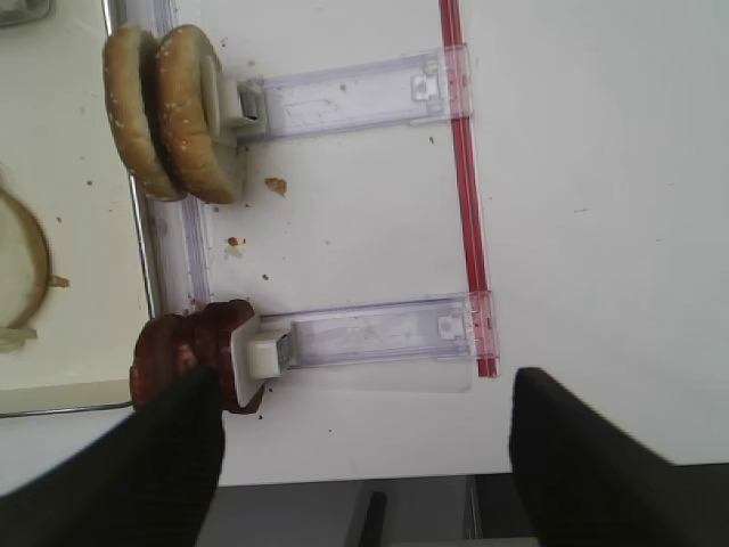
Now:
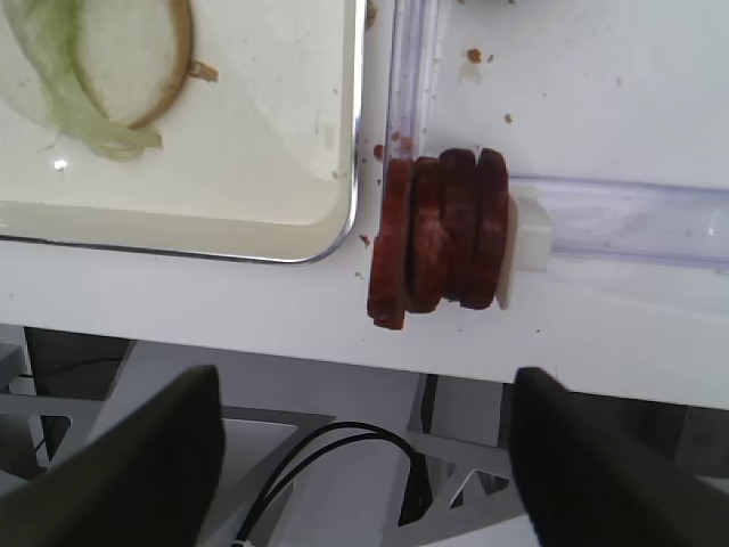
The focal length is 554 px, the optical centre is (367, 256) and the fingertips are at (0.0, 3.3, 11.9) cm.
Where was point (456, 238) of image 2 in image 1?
[202, 361]
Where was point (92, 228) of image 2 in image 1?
out of view
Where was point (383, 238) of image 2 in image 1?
[141, 367]
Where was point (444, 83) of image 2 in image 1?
[217, 262]
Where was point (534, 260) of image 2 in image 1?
[266, 368]
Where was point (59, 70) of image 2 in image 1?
out of view
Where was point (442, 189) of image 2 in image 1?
[193, 330]
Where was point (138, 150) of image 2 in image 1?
[19, 343]
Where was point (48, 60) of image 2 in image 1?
out of view
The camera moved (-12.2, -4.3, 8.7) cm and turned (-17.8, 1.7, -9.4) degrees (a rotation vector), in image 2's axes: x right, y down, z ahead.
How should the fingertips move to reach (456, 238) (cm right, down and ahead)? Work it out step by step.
Same point in image 1: (202, 361)
Lens distortion: small
Without the rotation = (202, 361) rotated by (17.8, -1.7, 9.4) degrees = (183, 158)
Shift in x = 183 − 456 = -273 px
Pixels from centre = 183 − 367 = -184 px
Depth = (focal length × move right − pixels from centre × move ahead) / shift = (554 × (-12.2) − (-184) × 8.7) / (-273) = (-6758.8 − (-1600.8)) / (-273) = -5158 / (-273) = 18.9 cm
Right of the camera = (x − centre x) × depth / focal length = (456 − 367) × 18.9 / 554 = 3.0 cm
Down from the camera = (y − centre y) × depth / focal length = (238 − 256) × 18.9 / 554 = -0.6 cm
Offset = (right, down, depth) − fingertips = (3.0, -0.6, 18.9) − (0.0, 3.3, 11.9) = (3.0, -3.9, 7.0) cm
Between the fingers? no
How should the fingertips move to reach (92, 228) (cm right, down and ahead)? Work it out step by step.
Same point in image 1: out of view, so can't triangulate
Depth by eye ≈ 25.3 cm
Right of the camera ≈ -12.4 cm
Down from the camera ≈ -1.3 cm
Offset = (right, down, depth) − fingertips = (-12.4, -1.3, 25.3) − (0.0, 3.3, 11.9) = (-12.4, -4.6, 13.4) cm
Between the fingers? no
